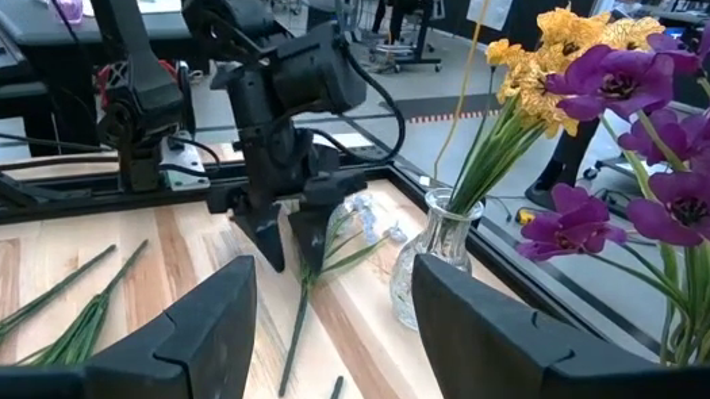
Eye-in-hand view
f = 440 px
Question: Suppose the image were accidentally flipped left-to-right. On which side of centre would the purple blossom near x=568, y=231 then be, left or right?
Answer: left

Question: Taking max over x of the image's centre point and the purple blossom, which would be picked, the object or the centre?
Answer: the object

